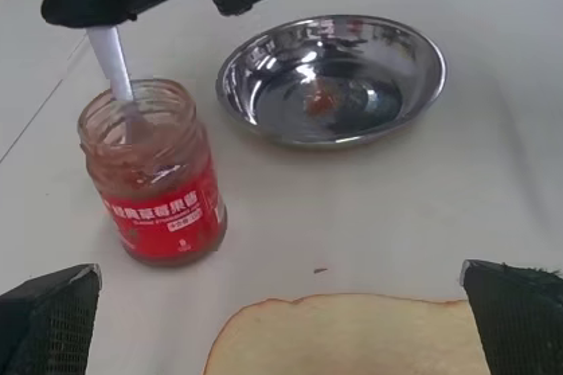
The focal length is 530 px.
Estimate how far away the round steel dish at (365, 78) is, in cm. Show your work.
True size ≈ 14.1 cm
Opposite edges: (217, 92), (445, 71)
Size in pixels = √((445 − 217)² + (92 − 71)²) = 229 px
Depth = focal length × true size / size in pixels = 530 × 14.1 / 229 = 32.6 cm
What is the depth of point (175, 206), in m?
0.249
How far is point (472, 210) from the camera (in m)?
0.278
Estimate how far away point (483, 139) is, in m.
0.309
